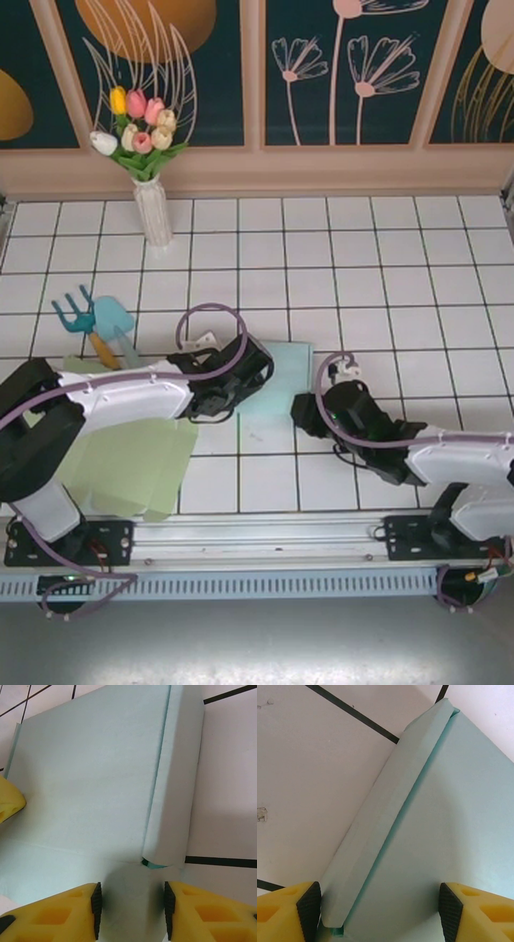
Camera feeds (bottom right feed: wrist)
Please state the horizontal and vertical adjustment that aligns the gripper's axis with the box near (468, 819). Right 0.040 m / up 0.028 m
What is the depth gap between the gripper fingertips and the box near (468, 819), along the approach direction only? Approx. 0.016 m
